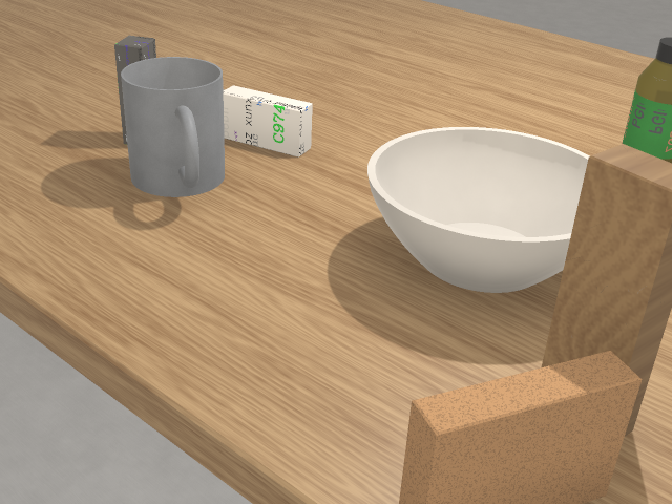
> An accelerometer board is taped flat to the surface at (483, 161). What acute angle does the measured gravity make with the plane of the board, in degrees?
29°.
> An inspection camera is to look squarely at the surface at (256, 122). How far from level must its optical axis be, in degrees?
0°.
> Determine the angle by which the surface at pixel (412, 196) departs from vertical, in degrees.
37°.
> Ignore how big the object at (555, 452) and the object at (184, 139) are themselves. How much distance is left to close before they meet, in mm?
282 mm.
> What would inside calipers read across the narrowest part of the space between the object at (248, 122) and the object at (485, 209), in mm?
113 mm.
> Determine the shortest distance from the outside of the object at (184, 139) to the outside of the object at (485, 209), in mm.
114 mm.
